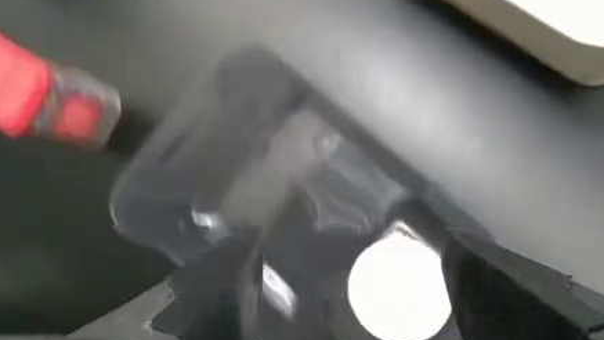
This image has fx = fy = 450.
The camera sees the white-lidded round jar at (x=398, y=289) at a depth of 186mm.
The camera sees the spot at (x=7, y=185) at a depth of 394mm.
The camera sees the spot at (x=184, y=324) at a depth of 62mm.
The camera sees the spot at (x=592, y=210) at a depth of 279mm.
The camera sees the spot at (x=478, y=170) at a depth of 299mm.
The camera sees the spot at (x=35, y=285) at a depth of 376mm.
